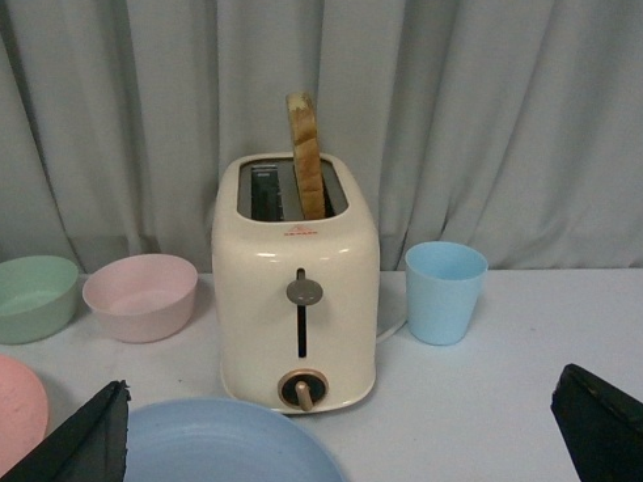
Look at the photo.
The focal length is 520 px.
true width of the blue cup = 0.064m
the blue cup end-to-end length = 0.101m
